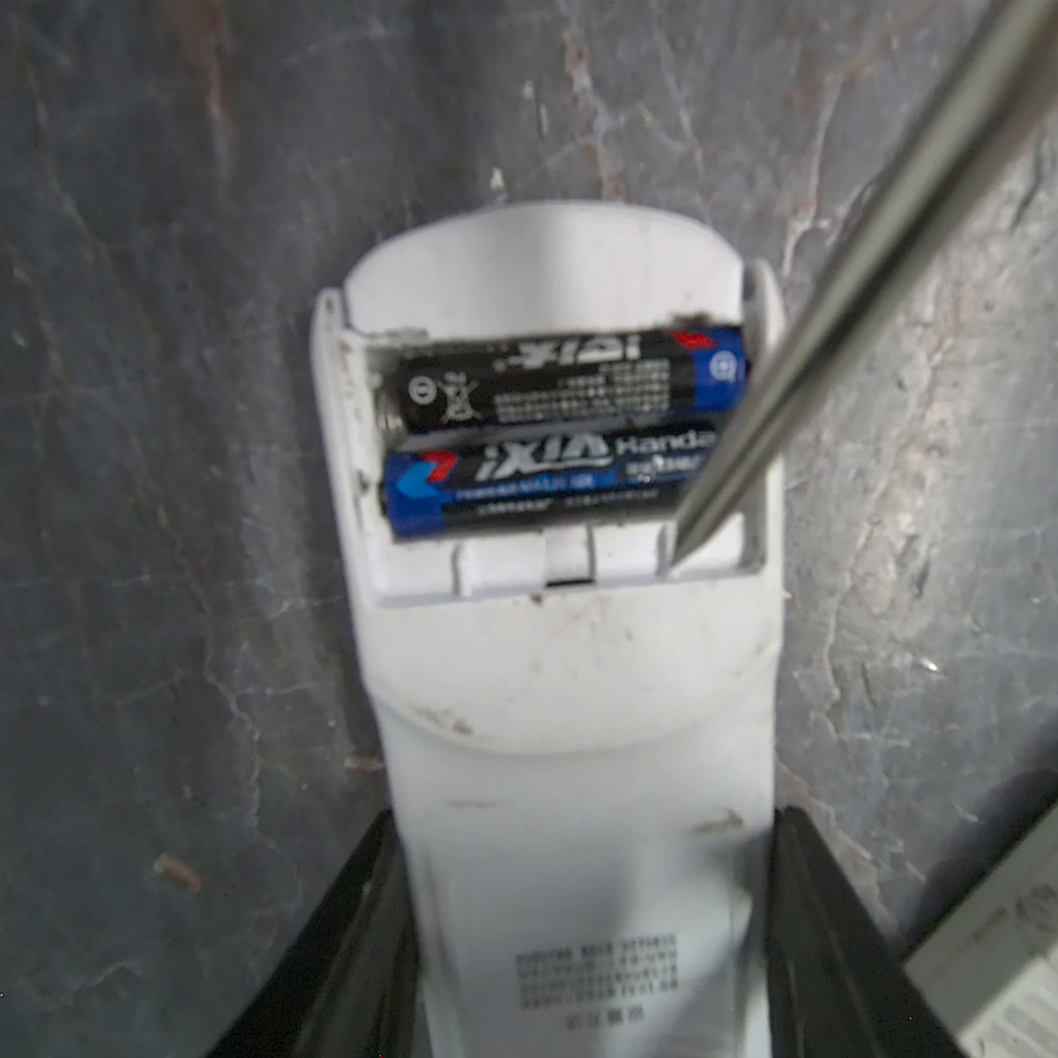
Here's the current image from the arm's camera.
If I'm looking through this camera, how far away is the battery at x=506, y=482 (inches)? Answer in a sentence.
The estimated depth of the battery at x=506, y=482 from the camera is 2.9 in.
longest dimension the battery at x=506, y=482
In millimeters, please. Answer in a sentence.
Physically, the battery at x=506, y=482 is about 40 mm in length.
